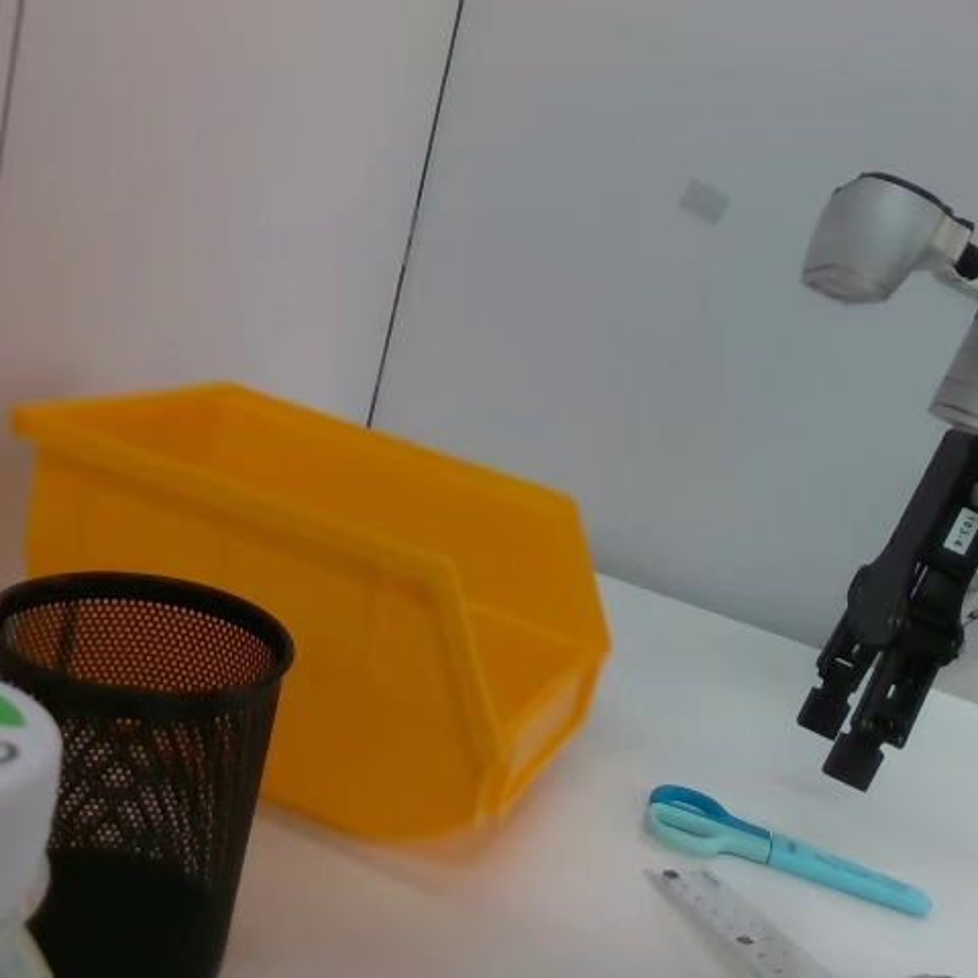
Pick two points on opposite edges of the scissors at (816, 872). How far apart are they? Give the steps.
Actual span ≈ 12.3 cm
Edge pixels: (649, 805), (925, 916)
Span in the image = √((925 - 649)² + (916 - 805)²) = 297 px
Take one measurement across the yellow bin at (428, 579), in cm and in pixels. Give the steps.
Actual span ≈ 23.7 cm
Edge pixels: (30, 521), (587, 707)
Span in the image = √((587 - 30)² + (707 - 521)²) = 587 px
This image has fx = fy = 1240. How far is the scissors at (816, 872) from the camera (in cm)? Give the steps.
Distance = focal length · actual span / span in the image = 1240 · 12.3 / 297 = 51.4 cm
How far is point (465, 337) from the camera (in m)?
0.897
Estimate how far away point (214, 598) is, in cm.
39.1
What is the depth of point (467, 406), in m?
0.909
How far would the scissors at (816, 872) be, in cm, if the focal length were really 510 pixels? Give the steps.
Distance = focal length · actual span / span in the image = 510 · 12.3 / 297 = 21.1 cm
